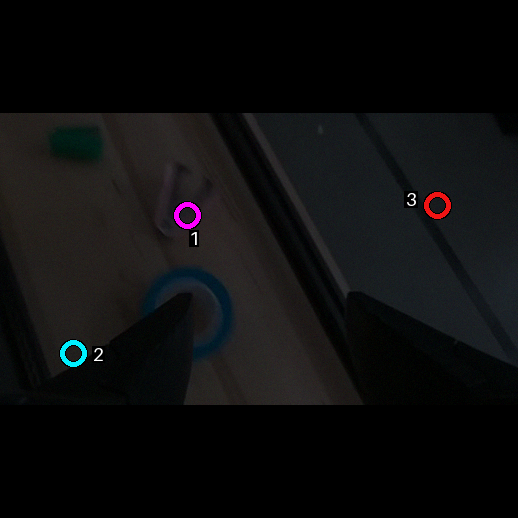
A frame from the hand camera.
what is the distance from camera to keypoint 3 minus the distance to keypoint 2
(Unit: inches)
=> Keypoint 3 is 62.2 inches farther back.
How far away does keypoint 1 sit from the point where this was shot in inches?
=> It's roughly 11.4 inches from the lens.
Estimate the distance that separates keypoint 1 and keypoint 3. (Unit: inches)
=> Close to 69.7 inches.
